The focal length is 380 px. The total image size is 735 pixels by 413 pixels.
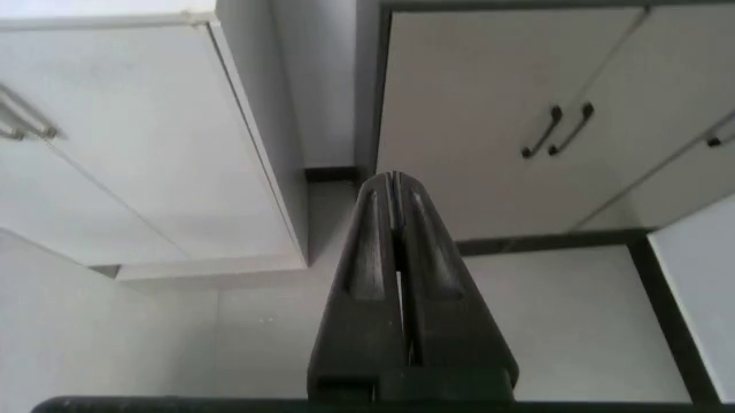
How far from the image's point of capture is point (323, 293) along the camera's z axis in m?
1.047

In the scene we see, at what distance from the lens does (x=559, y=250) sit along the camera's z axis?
120.8cm

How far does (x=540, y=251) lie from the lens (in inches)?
46.25

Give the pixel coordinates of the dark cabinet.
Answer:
(505, 115)
